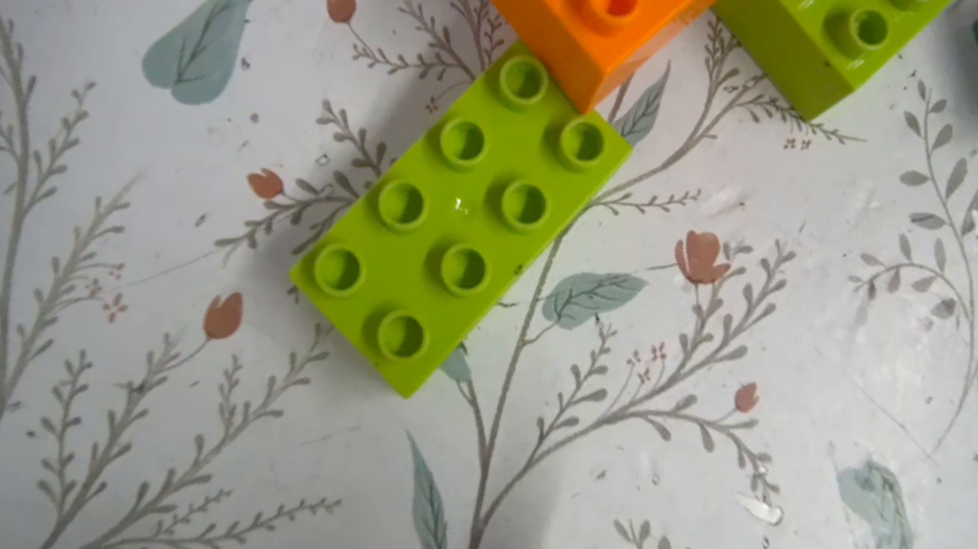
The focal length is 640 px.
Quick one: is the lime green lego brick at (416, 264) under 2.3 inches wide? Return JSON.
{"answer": true}
